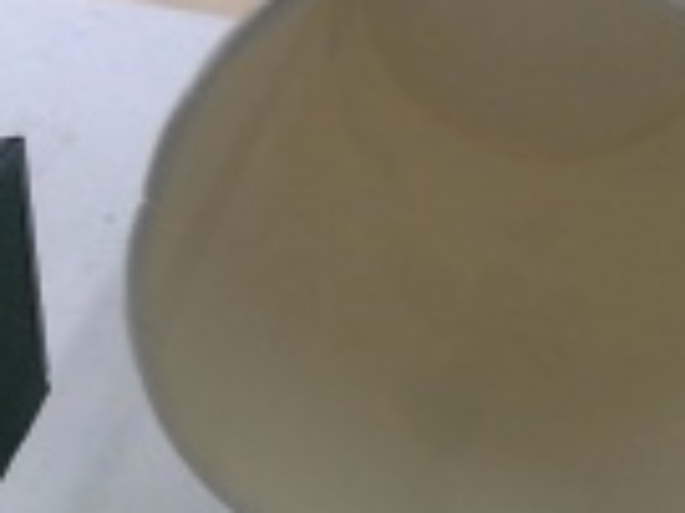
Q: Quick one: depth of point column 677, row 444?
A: I'd say 0.122m.
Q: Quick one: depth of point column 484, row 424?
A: I'd say 0.134m.
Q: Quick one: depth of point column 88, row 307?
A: I'd say 0.321m.
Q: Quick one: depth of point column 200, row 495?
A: I'd say 0.270m.
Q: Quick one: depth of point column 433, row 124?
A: I'd say 0.152m.
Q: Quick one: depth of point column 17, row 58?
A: I'd say 0.437m.
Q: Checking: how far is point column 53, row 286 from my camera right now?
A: Close to 0.326m.
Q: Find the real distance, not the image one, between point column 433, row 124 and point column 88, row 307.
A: Close to 0.192m.
